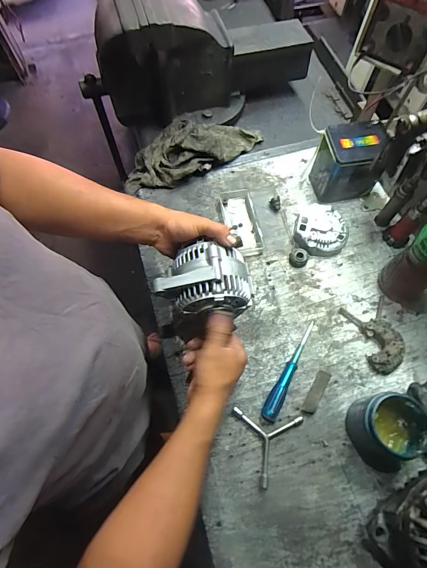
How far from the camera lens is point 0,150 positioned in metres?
0.43

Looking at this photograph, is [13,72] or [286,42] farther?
[13,72]

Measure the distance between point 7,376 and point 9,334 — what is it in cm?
3.8

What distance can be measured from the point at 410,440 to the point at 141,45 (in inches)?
34.44

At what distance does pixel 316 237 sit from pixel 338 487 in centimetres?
45.4

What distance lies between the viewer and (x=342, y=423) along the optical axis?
57.6cm

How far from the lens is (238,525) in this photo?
51.8cm

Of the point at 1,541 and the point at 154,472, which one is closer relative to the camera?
the point at 1,541

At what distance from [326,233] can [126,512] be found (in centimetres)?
59.0

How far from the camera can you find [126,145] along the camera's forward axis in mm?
1861

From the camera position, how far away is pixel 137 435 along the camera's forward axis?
22.25 inches

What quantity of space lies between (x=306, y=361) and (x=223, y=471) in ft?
0.79

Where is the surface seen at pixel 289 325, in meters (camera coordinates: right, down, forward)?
(0.148, 0.080, 0.646)

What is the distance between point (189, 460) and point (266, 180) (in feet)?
2.07

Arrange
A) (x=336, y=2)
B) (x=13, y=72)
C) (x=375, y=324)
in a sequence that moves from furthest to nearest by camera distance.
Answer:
(x=13, y=72) > (x=336, y=2) > (x=375, y=324)

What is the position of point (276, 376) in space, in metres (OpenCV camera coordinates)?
(0.116, 0.170, 0.607)

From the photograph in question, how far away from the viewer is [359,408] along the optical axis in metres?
0.53

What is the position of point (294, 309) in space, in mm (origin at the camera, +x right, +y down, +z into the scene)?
(163, 51, 660)

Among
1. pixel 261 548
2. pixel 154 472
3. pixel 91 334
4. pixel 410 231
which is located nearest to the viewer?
pixel 91 334

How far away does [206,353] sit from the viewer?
0.47 metres

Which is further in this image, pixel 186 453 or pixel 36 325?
pixel 186 453

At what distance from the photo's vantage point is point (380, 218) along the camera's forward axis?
0.72 metres

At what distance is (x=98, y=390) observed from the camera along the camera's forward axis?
357 mm
